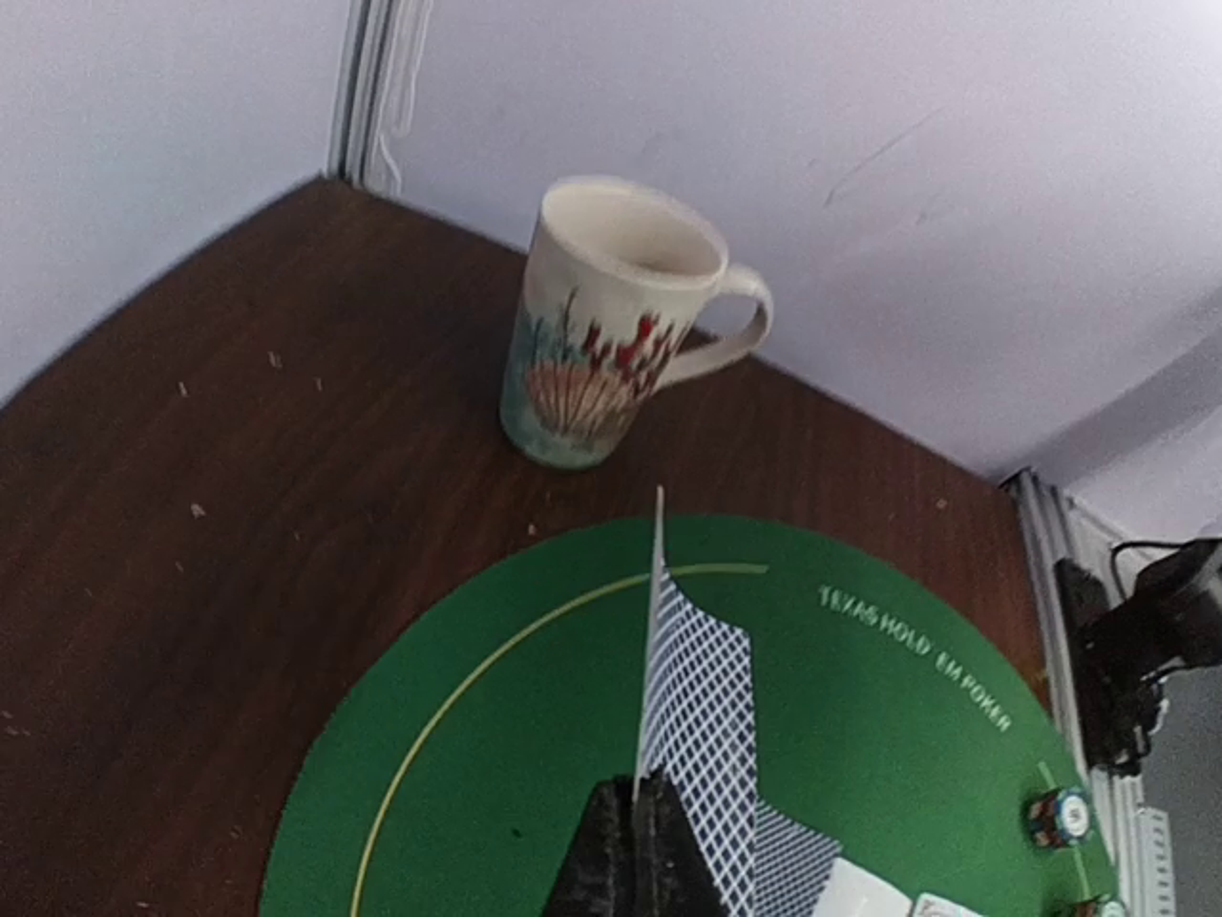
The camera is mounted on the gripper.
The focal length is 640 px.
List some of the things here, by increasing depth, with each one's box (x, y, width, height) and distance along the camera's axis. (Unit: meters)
- green poker mat: [260, 516, 857, 401]; 0.235 m
- floral ceramic mug: [500, 178, 273, 290]; 0.257 m
- poker chip stack: [1025, 787, 65, 61]; 0.285 m

